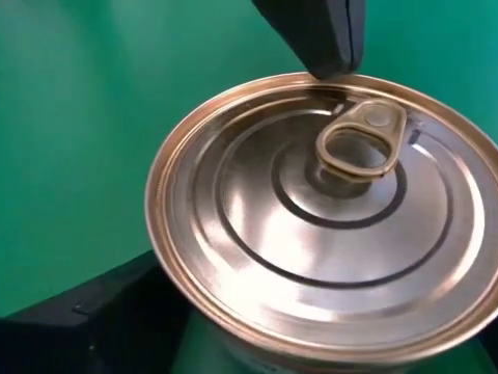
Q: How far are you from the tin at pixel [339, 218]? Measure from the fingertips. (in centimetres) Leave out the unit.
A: 3.4
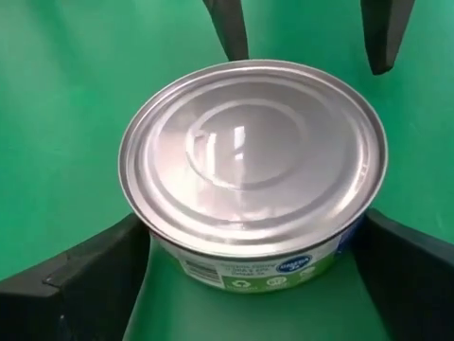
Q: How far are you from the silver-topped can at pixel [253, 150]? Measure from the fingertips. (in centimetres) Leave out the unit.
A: 3.3
